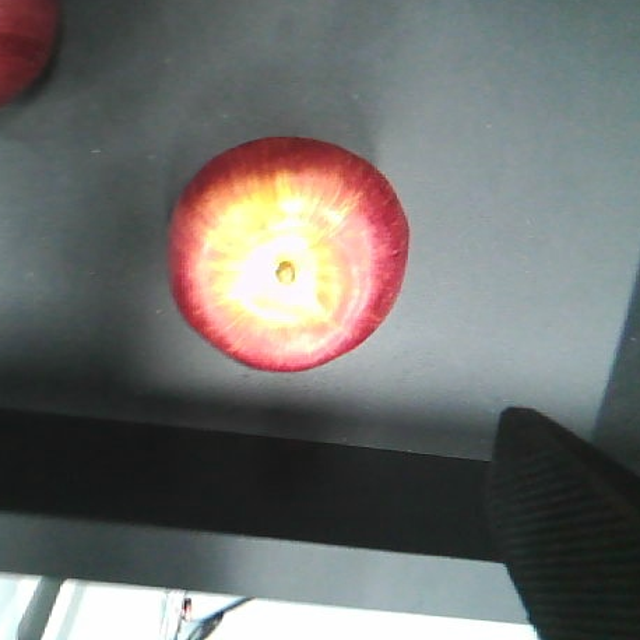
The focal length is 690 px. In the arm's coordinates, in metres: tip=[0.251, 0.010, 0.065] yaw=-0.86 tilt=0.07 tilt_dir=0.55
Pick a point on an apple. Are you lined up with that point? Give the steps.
Apple: at (288, 235)
Going straight down, the gripper lands at: (244, 290)
Offset right in the image ≈ 0.013 m
Offset up in the image ≈ 0.018 m
Image right, in the arm's axes = (cos(yaw), sin(yaw)) = (cos(-0.86), sin(-0.86)) = (0.652, -0.758)
Image up, in the arm's axes = (-sin(yaw), cos(yaw)) = (0.758, 0.652)
Move = offset right * image right + offset up * image up = 0.013 * (0.652, -0.758) + 0.018 * (0.758, 0.652) = (0.022, 0.002) m
Goal = tip + move = (0.251, 0.010) + (0.022, 0.002) = (0.273, 0.012) m
Length of the move = sqrt(0.022^2 + 0.002^2) = 0.022 m
Lined up (within 0.02 m)? 0.022 >= 0.02, so no
